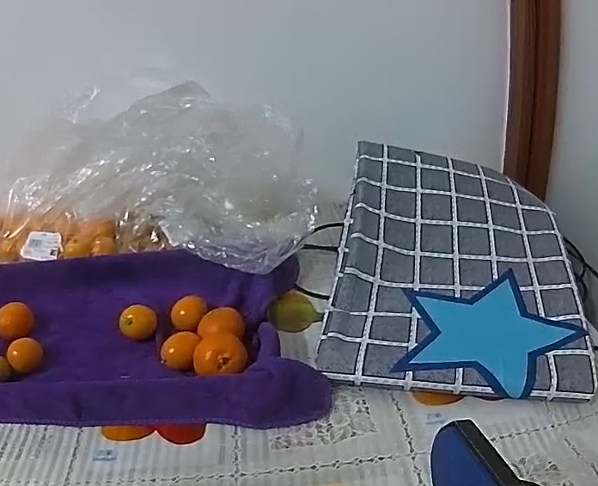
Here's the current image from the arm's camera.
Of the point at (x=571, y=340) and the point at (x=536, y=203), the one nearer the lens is the point at (x=571, y=340).
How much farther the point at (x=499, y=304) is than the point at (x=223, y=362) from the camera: 6.0 cm.
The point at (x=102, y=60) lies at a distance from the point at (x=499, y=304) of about 53.0 cm.
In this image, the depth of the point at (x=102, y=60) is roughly 60.3 cm.
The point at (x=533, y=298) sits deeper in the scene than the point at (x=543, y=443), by 11.3 cm.
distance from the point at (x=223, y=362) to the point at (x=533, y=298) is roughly 28.7 cm
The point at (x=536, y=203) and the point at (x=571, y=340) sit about 21.1 cm from each other.
